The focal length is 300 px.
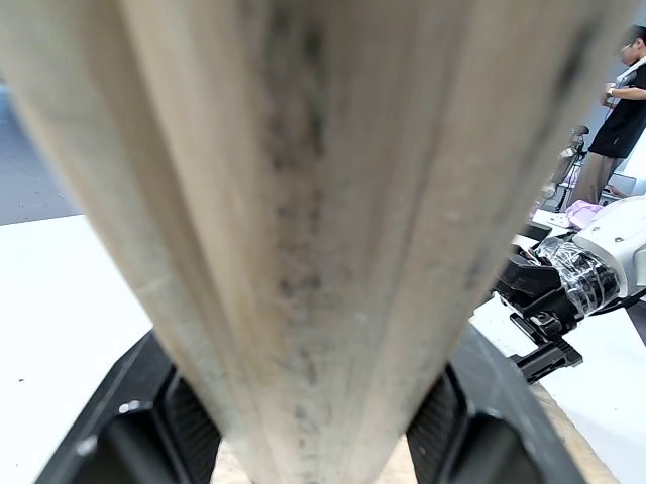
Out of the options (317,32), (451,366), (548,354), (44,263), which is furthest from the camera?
(44,263)

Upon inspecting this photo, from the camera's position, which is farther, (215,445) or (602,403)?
(602,403)

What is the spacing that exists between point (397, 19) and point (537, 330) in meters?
0.268

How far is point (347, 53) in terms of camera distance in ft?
0.091

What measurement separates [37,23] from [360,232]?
0.038 metres

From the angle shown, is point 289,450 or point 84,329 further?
point 84,329

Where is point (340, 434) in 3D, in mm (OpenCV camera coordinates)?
(4, 37, 64)

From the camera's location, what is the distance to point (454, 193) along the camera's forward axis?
0.117 feet

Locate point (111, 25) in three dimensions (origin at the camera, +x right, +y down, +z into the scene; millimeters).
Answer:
(-20, -21, 28)

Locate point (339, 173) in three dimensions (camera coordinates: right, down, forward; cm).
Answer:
(0.2, -0.9, 3.3)

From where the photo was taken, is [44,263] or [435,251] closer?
[435,251]

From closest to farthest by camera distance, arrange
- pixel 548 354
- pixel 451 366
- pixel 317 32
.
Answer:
pixel 317 32 < pixel 451 366 < pixel 548 354

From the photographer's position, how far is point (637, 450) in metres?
0.243

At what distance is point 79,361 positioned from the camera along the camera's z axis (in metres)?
0.213

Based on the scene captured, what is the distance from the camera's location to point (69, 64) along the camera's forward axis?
0.096 ft

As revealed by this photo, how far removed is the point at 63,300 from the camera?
10.31 inches

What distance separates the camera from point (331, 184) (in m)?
0.033

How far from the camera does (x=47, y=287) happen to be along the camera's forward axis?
0.272m

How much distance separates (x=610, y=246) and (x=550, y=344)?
3.33 inches

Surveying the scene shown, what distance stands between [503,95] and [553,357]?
0.268 metres

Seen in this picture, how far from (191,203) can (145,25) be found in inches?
0.67

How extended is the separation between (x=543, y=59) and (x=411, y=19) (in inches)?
0.54

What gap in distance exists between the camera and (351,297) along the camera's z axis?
0.138 ft
